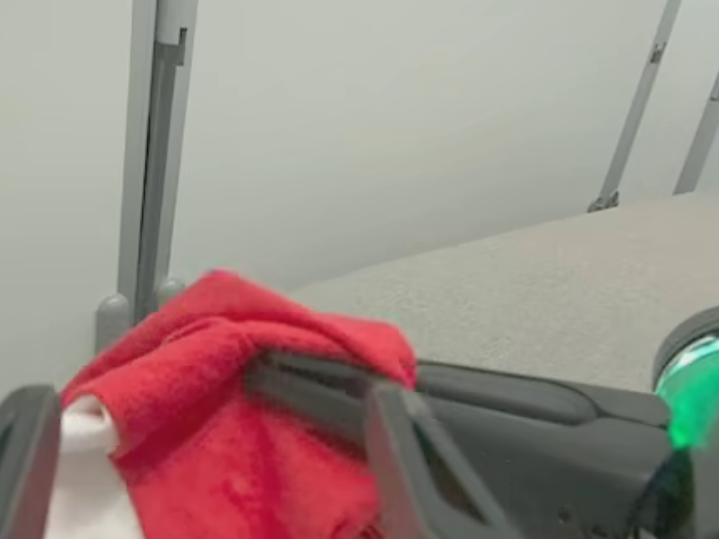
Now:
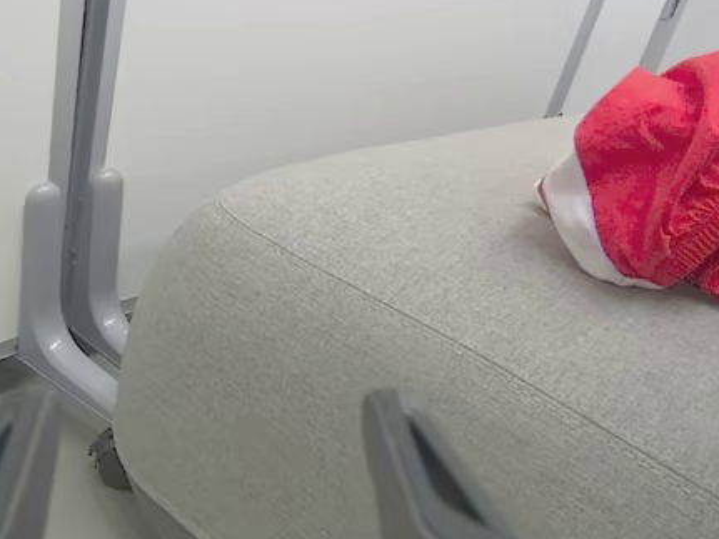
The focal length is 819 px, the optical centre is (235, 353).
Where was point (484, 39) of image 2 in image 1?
[529, 132]
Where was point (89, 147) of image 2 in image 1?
[153, 262]
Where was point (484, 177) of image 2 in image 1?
[501, 291]
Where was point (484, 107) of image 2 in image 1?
[535, 193]
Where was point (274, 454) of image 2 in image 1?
out of view
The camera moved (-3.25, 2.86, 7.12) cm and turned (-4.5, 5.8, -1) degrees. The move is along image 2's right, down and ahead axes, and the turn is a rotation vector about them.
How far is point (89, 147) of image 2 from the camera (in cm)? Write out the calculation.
Match in image 1: (153, 262)
Lens distortion: small
Corrected for the turn = (153, 262) rotated by (4.5, -5.8, 1) degrees = (69, 192)
Disparity in y = 192 − 147 = 45 px
Pixels from centre = 192 − 353 = -161 px
Depth = (focal length × move down − pixels from centre × move ahead) / disparity = (819 × 2.86 − (-161) × 7.12) / 45 = (2342.34 − (-1146.32)) / 45 = 3488.66 / 45 = 77.5 cm
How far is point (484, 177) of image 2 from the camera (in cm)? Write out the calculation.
Match in image 1: (501, 291)
Lens distortion: small
Corrected for the turn = (501, 291) rotated by (4.5, -5.8, 1) degrees = (415, 232)
Disparity in x = 415 − 484 = -69 px
Pixels from centre = 415 − 235 = 180 px
Depth = (focal length × move right − pixels from centre × move ahead) / disparity = (819 × (-3.25) − 180 × 7.12) / (-69) = (-2661.75 − 1281.6) / (-69) = -3943.35 / (-69) = 57.1 cm
